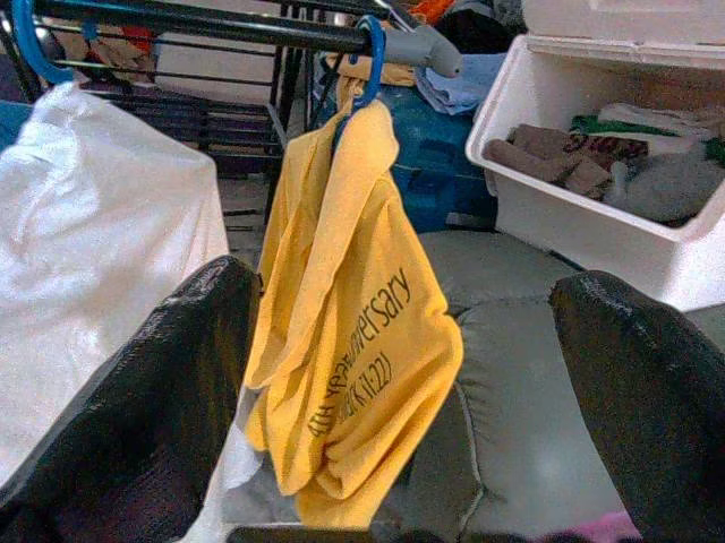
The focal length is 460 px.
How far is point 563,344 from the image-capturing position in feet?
0.336

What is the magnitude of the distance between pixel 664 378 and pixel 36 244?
316mm

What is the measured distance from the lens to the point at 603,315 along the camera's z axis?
0.083 m

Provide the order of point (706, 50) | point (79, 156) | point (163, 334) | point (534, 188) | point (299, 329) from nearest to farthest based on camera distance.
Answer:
point (163, 334), point (79, 156), point (299, 329), point (706, 50), point (534, 188)

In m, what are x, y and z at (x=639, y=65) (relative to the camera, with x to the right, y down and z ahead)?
(0.370, -0.271, 0.613)

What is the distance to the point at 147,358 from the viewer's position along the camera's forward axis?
65 millimetres

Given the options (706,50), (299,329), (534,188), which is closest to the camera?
(299,329)

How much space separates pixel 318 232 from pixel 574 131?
59.6 centimetres

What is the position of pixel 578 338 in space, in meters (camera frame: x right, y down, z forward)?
(0.044, 0.015, 0.094)

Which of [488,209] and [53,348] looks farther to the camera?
[488,209]

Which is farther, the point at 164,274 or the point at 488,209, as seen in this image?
the point at 488,209

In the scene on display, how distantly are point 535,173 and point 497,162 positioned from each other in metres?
0.071

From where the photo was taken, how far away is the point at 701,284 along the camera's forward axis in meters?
0.586

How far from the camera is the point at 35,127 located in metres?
0.266

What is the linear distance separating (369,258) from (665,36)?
0.504m

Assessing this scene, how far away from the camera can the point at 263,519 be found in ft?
2.775

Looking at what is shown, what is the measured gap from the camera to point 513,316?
535 millimetres

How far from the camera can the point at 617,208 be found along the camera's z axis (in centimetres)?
61.5

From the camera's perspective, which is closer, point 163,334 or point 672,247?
point 163,334

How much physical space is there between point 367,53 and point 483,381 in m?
0.340

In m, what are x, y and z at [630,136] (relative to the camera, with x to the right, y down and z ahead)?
(0.391, -0.192, 0.669)

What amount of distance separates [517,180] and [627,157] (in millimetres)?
149

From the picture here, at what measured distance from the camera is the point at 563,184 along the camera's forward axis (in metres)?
0.659
